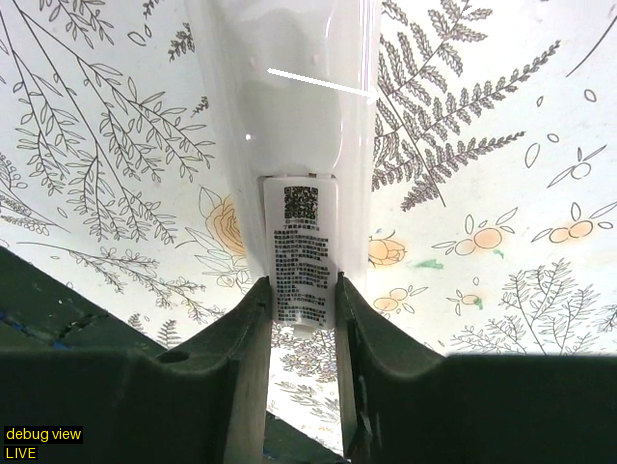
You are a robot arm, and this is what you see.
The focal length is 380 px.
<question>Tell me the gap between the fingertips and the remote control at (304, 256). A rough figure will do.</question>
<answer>1 inch.</answer>
